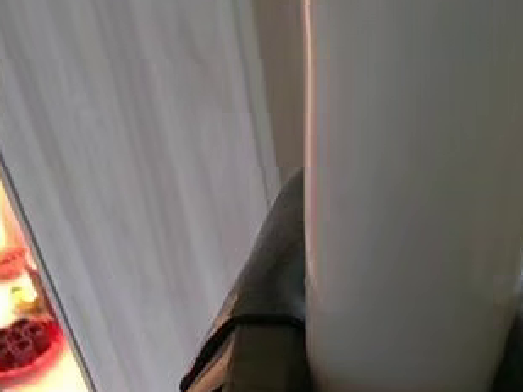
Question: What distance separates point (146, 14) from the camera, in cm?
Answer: About 56.2 centimetres from the camera.

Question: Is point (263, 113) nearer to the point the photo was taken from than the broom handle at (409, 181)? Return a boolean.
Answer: False

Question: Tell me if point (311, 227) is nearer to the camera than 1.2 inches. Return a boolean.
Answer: False

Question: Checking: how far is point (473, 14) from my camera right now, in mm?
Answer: Roughly 61 millimetres from the viewpoint.

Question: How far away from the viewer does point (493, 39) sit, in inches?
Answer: That's 2.4 inches.

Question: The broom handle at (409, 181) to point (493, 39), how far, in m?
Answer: Best guess: 0.016 metres.

